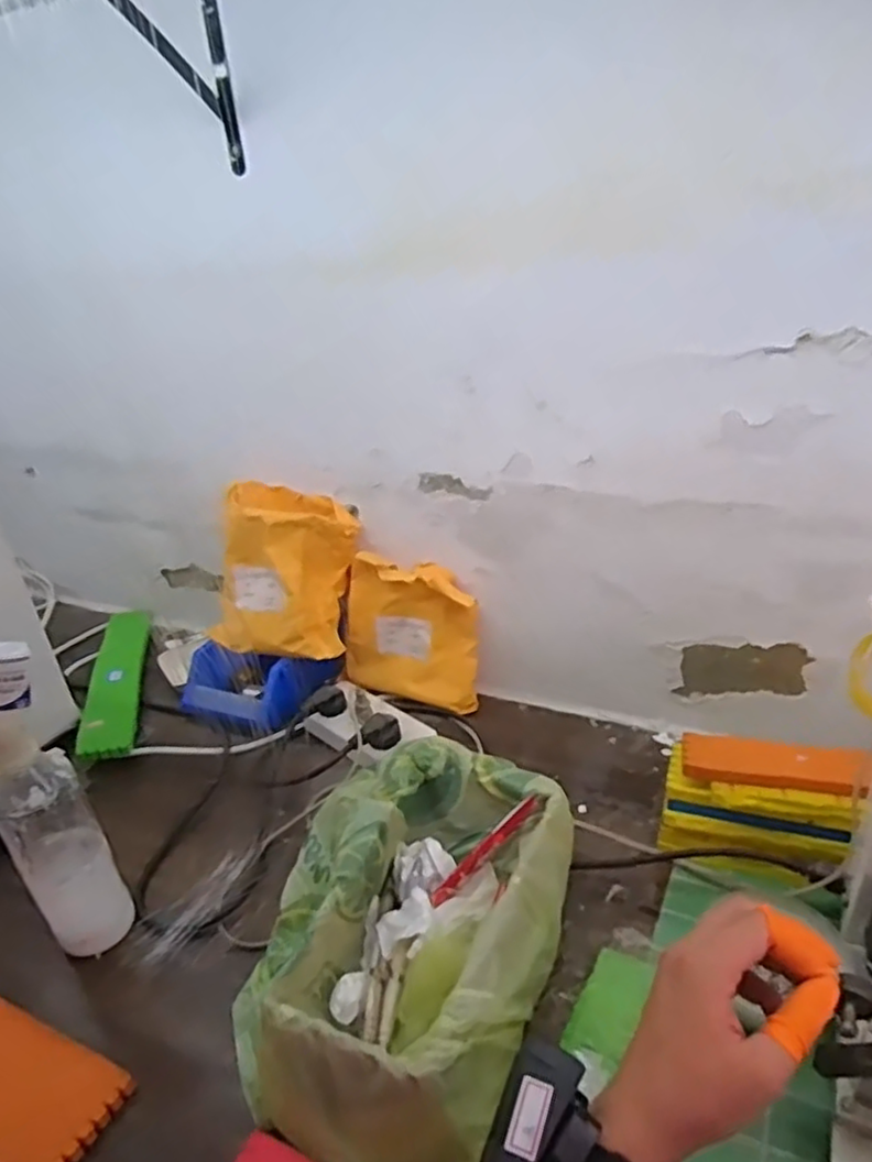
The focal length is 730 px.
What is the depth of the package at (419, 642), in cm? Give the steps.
Edges: (432, 563), (433, 708)
Real size ~ 17.2 cm
Size in the image = sqrt((433 - 432)**2 + (708 - 563)**2) = 145 px
Depth = focal length * real size / size in the image = 730 * 17.2 / 145 = 86.6 cm
